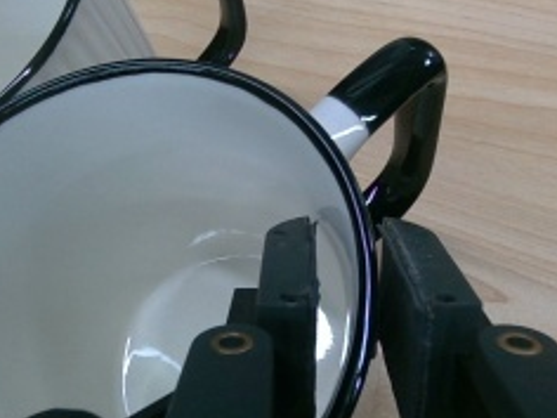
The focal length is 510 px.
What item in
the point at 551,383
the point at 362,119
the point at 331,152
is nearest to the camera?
the point at 551,383

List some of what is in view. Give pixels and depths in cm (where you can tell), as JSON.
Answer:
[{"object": "white mug", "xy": [38, 301], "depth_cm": 11.7}, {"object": "handle", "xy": [402, 123]}]

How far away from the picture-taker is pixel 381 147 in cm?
19.1

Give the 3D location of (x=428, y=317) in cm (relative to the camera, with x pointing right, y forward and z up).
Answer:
(2.1, 7.0, -1.5)

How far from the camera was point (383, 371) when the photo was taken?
0.513ft

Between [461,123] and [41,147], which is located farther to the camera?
[461,123]

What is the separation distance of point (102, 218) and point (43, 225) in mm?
14

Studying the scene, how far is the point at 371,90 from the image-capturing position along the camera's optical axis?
104 millimetres

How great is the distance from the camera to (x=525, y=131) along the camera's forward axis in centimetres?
18.3

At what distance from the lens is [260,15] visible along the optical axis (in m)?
0.231

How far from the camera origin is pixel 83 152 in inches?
4.24

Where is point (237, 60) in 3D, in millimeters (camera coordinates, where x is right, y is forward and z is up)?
(-17, 221, 63)

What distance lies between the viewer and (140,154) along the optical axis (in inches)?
4.36

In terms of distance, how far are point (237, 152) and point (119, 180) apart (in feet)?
0.097

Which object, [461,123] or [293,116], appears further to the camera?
[461,123]

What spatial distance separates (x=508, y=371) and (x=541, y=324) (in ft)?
0.356

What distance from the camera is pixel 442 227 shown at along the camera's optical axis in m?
0.173
